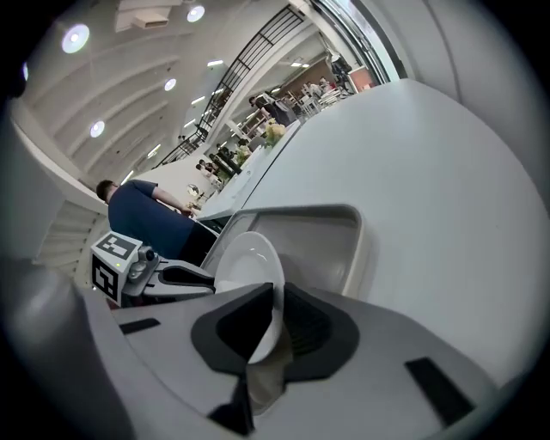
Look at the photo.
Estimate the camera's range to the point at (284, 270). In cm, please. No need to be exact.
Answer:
Close to 16 centimetres.
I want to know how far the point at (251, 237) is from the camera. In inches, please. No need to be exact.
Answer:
The camera is 6 inches from the point at (251, 237).
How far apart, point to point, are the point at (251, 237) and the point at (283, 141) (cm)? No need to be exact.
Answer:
Roughly 63 centimetres.
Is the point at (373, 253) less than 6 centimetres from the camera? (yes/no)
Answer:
no
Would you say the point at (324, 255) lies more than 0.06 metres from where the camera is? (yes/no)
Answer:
yes
